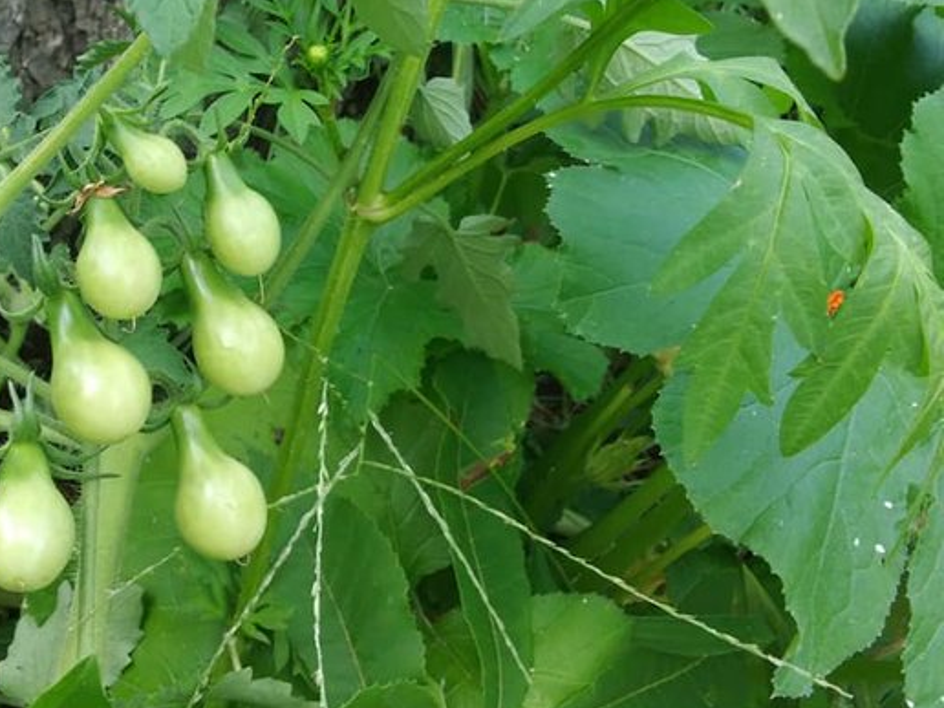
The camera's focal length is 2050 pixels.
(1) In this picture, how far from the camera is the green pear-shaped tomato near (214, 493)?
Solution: 0.551 meters
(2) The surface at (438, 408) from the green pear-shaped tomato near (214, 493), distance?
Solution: 0.223 meters
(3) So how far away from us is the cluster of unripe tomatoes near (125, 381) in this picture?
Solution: 0.527 meters
